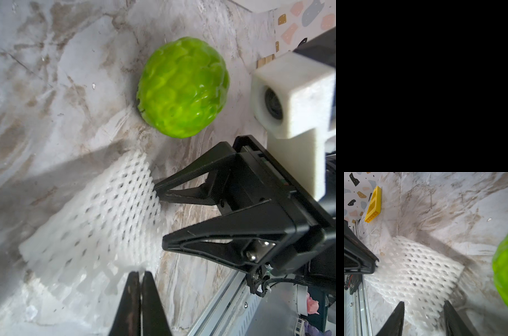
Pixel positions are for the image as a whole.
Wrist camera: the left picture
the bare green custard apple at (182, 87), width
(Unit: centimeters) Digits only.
7
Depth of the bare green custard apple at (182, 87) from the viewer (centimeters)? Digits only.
13
